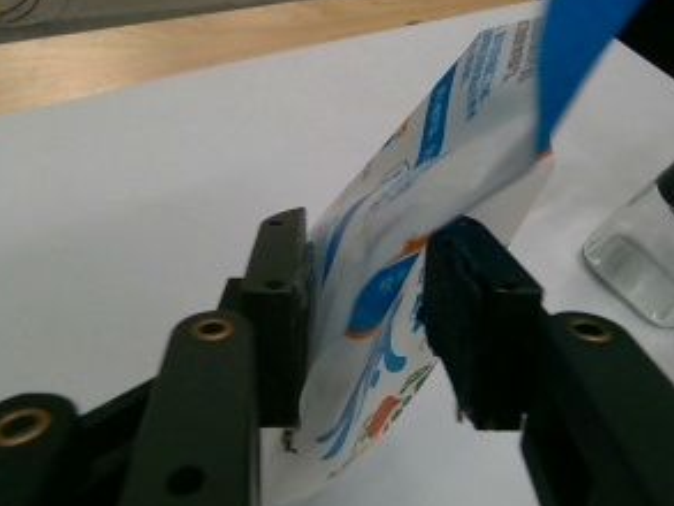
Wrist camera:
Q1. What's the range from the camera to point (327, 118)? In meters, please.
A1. 0.334 m

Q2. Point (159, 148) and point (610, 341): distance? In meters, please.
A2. 0.254 m

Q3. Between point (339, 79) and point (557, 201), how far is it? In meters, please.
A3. 0.180 m

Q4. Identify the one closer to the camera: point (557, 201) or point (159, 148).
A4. point (159, 148)

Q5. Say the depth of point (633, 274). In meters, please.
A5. 0.299 m

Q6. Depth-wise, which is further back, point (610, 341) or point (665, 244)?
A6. point (665, 244)

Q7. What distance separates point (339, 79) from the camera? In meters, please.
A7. 0.367 m

